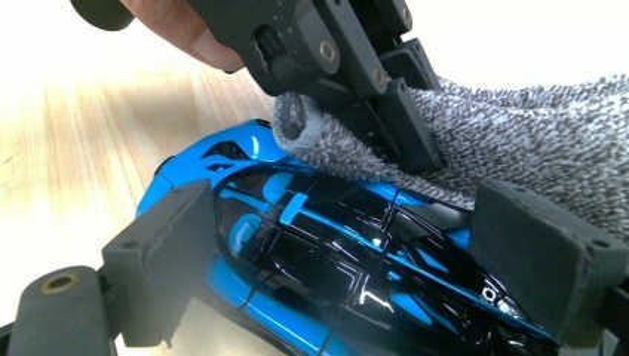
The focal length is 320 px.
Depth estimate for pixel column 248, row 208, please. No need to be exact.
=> 4 inches
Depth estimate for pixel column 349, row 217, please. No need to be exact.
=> 4 inches
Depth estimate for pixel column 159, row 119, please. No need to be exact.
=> 6 inches
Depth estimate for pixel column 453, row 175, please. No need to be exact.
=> 4 inches
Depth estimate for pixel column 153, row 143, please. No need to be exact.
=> 6 inches
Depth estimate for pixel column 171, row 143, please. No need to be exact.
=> 6 inches
